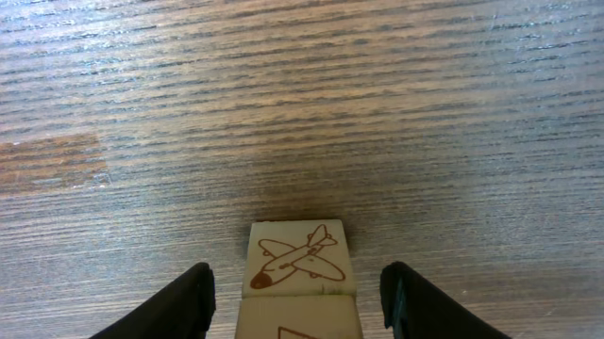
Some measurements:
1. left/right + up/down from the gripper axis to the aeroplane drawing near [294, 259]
0.001 m to the left and 0.010 m up to line up with the aeroplane drawing near [294, 259].
